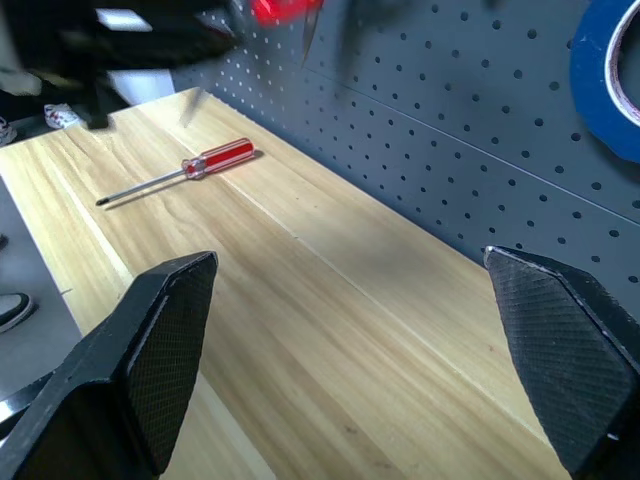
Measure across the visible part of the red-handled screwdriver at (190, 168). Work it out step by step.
Actual span ~ 18.1 cm
Edges: (96, 203), (253, 146)
Span in the image = sqrt((253 - 96)**2 + (203 - 146)**2) = 167 px
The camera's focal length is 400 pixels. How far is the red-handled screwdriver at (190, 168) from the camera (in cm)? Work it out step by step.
Distance = focal length * actual span / span in the image = 400 * 18.1 / 167 = 43.4 cm
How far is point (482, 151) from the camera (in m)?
0.30
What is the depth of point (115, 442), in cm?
6.1
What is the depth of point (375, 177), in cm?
41.4
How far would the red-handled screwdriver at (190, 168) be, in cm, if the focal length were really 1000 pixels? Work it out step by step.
Distance = focal length * actual span / span in the image = 1000 * 18.1 / 167 = 108.4 cm
